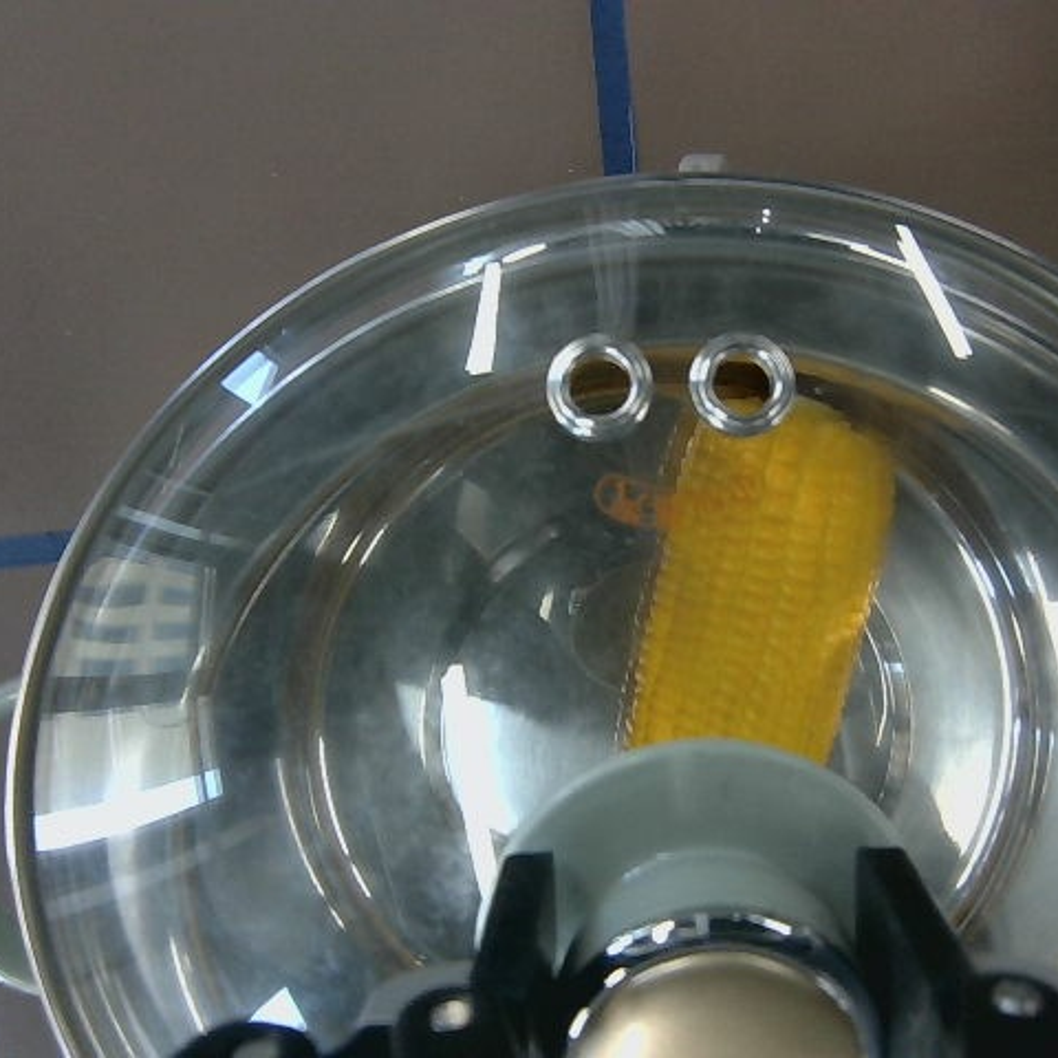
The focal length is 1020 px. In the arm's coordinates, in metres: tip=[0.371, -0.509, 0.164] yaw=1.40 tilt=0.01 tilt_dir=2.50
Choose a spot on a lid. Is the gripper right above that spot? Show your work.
Lid: pixel (311, 552)
Spot straight below the gripper: (703, 905)
Error right in the picture ≈ -0.077 m
Error up in the picture ≈ 0.051 m
Picture right, in the arm's axes = (cos(yaw), sin(yaw)) = (cos(1.40), sin(1.40)) = (0.170, 0.985)
Picture up, in the arm's axes = (-sin(yaw), cos(yaw)) = (-0.985, 0.170)
Move = error right · picture right + error up · picture up = -0.077 · (0.170, 0.985) + 0.051 · (-0.985, 0.170) = (-0.063, -0.067) m
New position = tip + move = (0.371, -0.509) + (-0.063, -0.067) = (0.308, -0.576) m
Length of the move = √((-0.063)² + (-0.067)²) = 0.092 m
Lined up (within 0.02 m)? 0.092 ≥ 0.02, so no
